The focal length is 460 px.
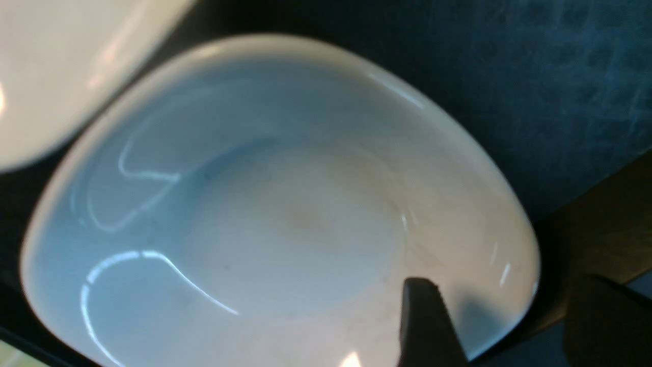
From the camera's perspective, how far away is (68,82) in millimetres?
106

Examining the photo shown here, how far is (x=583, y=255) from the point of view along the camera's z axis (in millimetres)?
129

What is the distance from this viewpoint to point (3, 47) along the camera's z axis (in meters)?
0.100

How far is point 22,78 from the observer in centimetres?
10.4

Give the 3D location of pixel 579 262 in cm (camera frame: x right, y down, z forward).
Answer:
(6.8, 2.0, 12.9)

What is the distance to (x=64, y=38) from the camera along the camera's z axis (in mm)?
102

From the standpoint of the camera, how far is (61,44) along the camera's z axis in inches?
4.02

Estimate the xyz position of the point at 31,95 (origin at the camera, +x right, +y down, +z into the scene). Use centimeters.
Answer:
(-6.9, -2.2, 10.6)

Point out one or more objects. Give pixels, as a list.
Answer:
- dish (254,203)

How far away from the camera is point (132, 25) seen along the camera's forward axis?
0.102m

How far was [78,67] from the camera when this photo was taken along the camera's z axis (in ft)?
0.343
